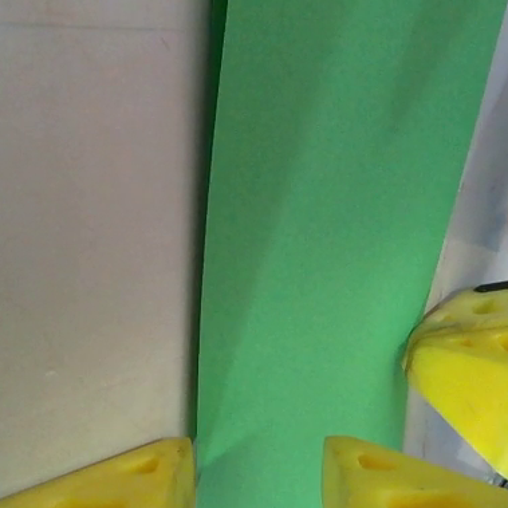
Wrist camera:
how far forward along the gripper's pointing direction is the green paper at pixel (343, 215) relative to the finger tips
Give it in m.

Approx. 0.039 m

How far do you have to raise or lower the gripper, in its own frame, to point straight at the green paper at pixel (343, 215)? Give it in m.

Up by 0.032 m

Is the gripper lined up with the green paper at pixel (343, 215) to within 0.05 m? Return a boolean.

True

